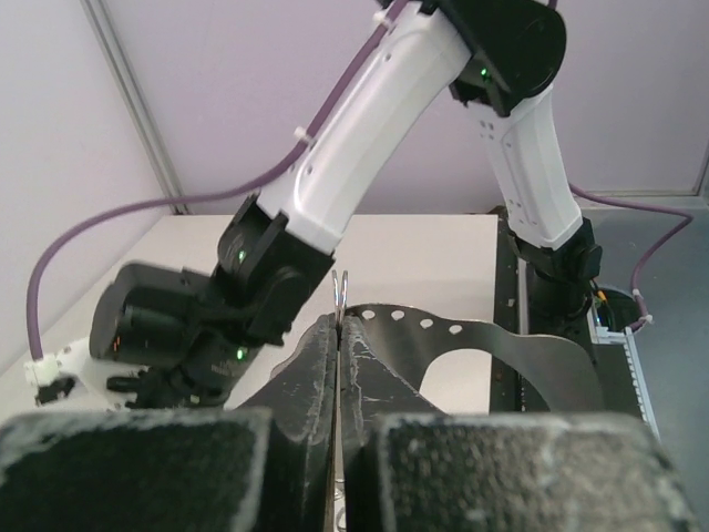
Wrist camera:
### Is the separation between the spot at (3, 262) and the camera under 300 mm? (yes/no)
no

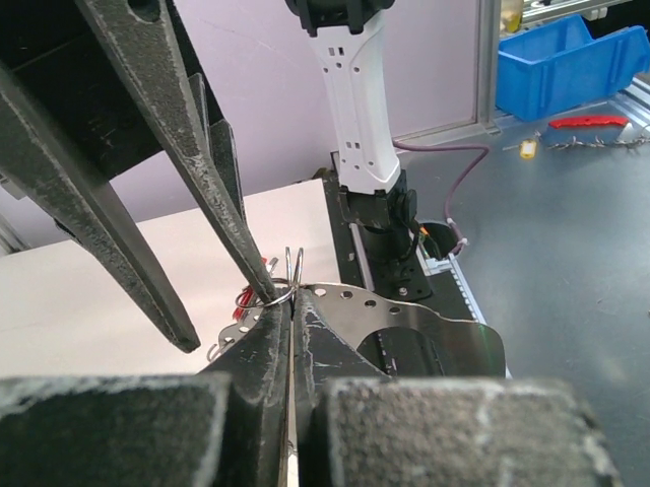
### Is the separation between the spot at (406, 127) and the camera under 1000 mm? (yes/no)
yes

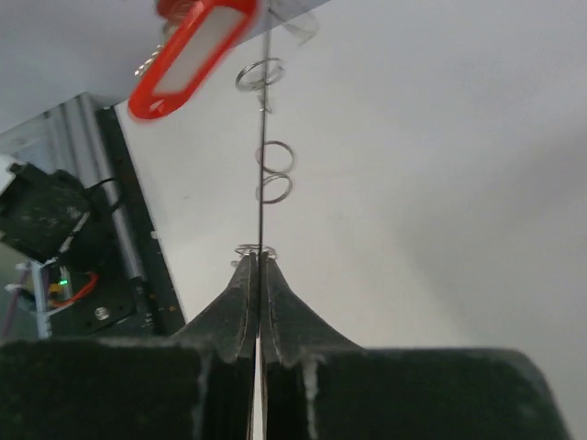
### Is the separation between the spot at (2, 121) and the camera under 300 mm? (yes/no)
no

